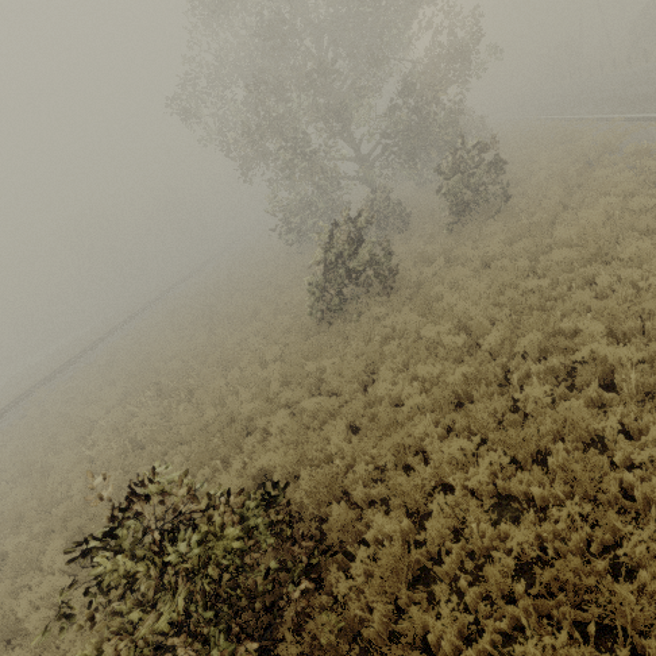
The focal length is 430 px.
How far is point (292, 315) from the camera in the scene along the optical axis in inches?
697

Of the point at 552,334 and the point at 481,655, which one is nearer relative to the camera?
the point at 481,655

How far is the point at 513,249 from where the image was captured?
1240cm

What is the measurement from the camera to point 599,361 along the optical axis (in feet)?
22.3

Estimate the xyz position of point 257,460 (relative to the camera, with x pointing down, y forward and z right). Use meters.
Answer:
(2.77, 8.84, -1.44)

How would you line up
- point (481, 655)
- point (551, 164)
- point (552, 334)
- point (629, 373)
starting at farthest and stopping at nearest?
1. point (551, 164)
2. point (552, 334)
3. point (629, 373)
4. point (481, 655)

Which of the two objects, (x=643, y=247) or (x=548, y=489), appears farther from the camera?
(x=643, y=247)

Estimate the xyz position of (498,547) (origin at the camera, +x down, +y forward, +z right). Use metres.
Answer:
(2.71, 4.93, 2.11)

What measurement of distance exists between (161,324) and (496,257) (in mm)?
24810

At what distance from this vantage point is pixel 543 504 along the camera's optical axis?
5301 mm

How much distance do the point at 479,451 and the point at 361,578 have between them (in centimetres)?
256

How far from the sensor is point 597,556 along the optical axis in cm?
435

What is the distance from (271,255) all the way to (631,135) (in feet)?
80.0

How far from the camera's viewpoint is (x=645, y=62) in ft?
103

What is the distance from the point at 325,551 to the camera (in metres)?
5.48

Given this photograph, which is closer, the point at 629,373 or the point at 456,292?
the point at 629,373

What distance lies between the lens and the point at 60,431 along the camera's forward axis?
19187mm

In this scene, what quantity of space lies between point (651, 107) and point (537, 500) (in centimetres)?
2207

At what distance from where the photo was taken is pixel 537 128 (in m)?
28.9

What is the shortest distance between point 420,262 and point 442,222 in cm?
385

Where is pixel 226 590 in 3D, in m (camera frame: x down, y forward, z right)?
(2.80, 4.45, -1.07)

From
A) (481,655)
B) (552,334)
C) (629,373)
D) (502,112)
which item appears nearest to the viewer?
(481,655)
